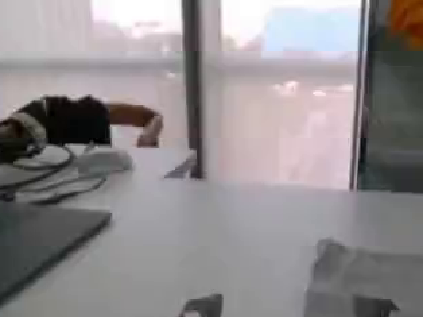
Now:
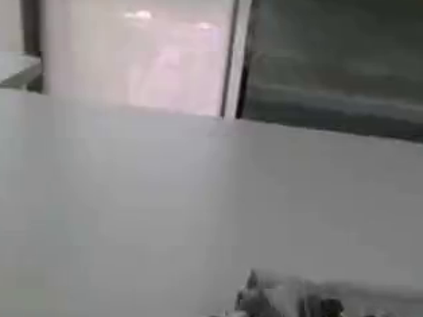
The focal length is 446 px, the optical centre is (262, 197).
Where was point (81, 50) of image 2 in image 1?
[232, 133]
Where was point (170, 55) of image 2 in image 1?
[305, 129]
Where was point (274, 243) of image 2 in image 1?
[346, 289]
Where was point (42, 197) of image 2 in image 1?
[190, 256]
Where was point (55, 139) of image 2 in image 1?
[202, 215]
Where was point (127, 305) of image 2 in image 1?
out of view
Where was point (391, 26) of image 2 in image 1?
out of view
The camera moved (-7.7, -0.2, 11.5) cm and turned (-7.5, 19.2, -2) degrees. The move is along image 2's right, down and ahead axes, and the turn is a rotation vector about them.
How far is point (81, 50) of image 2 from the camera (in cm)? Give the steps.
Same point in image 1: (232, 133)
Lens distortion: small
With the camera's turn undone = (232, 133) rotated by (7.5, -19.2, 2) degrees = (72, 59)
Shift in x = 72 - 81 = -9 px, too small to triangulate
Estimated depth ~ 162.4 cm
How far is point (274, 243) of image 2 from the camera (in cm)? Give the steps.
Same point in image 1: (346, 289)
Lens distortion: small
With the camera's turn undone = (346, 289) rotated by (7.5, -19.2, 2) degrees = (193, 229)
Shift in x = 193 - 274 = -81 px
Pixels from centre = 193 - 262 = -69 px
Depth = (focal length * move right - pixels from centre * move ahead) / shift = (446 * (-7.7) - (-69) * 11.5) / (-81) = (-3434.2 - (-793.5)) / (-81) = -2640.7 / (-81) = 32.6 cm
